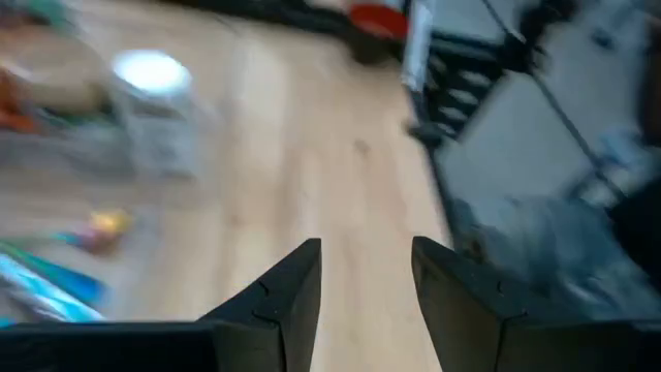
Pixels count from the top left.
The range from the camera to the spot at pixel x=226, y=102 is 42.3 cm.
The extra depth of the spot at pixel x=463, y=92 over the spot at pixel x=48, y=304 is 41.4 cm.
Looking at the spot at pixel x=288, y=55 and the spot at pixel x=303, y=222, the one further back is the spot at pixel x=288, y=55.
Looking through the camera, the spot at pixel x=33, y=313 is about 24.0 cm away.
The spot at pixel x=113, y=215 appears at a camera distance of 30.0 cm.
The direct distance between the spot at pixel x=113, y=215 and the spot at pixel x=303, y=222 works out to 17.4 cm.
